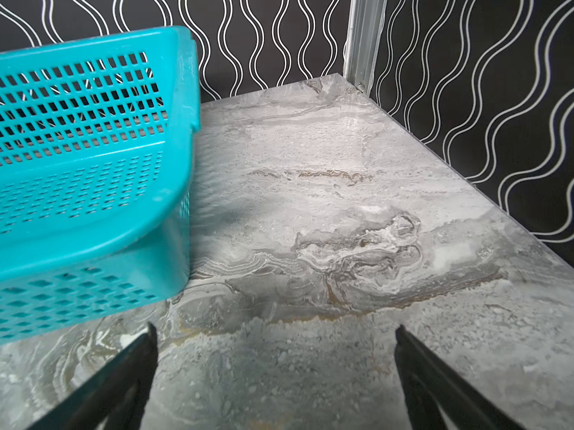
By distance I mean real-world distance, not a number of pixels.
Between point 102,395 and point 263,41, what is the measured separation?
41.9 cm

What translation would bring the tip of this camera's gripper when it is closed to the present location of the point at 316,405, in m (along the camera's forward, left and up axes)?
(0.034, -0.018, -0.045)

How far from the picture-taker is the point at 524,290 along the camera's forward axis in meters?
0.166

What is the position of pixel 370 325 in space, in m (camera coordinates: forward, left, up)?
(0.154, -0.052, -0.064)

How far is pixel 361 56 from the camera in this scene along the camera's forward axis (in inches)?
14.12

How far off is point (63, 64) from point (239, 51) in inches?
8.75

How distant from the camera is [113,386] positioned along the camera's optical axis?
0.068 metres

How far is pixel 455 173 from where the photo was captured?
9.73 inches

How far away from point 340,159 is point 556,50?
0.164 m

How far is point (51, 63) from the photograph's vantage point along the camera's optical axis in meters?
0.225

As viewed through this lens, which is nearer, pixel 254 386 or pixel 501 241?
pixel 254 386

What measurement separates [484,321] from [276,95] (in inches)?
13.47

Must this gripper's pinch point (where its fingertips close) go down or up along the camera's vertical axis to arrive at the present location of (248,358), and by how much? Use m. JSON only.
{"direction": "down", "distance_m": 0.031}

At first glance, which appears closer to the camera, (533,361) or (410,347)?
(410,347)

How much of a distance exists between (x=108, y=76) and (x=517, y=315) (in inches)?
15.59

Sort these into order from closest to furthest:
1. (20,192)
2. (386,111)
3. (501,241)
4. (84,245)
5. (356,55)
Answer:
(84,245), (501,241), (20,192), (386,111), (356,55)

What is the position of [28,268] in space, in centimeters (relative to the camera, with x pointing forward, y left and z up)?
(8.7, 9.7, -1.9)

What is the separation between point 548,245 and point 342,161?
0.176 meters

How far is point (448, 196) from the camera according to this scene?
225mm

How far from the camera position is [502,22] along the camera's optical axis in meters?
0.194

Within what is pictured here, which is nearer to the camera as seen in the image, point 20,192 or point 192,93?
point 192,93

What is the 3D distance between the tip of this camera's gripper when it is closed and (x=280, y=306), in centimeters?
6.8

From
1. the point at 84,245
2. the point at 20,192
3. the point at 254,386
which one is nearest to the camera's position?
the point at 84,245

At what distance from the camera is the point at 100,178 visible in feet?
0.819

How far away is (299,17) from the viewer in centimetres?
35.8

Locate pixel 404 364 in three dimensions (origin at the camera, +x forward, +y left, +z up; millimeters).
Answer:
(94, -44, -53)

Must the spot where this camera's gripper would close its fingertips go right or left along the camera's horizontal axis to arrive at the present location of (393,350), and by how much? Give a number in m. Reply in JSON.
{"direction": "right", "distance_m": 0.065}
